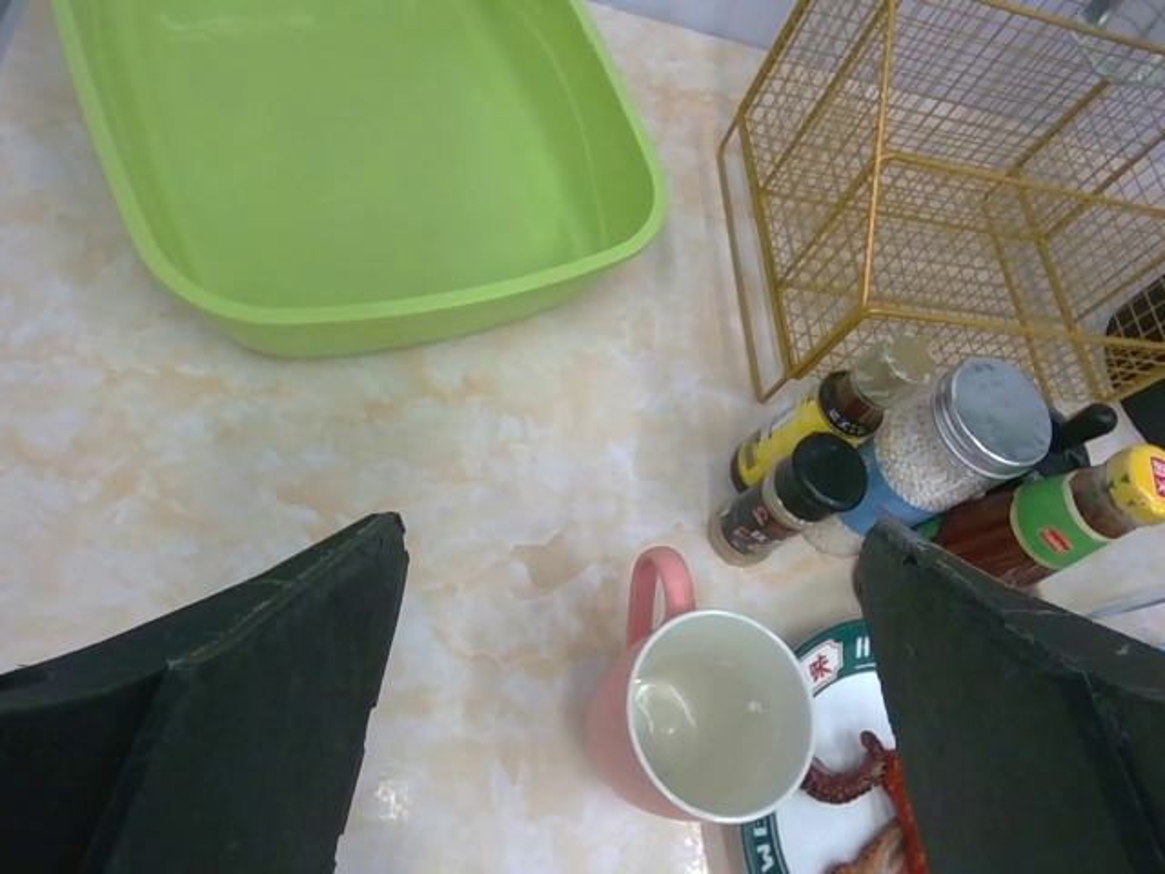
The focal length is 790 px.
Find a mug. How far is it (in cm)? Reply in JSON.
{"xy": [699, 705], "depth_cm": 38.8}
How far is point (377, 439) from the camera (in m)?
0.42
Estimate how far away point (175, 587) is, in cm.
36.1
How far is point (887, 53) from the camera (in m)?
0.41
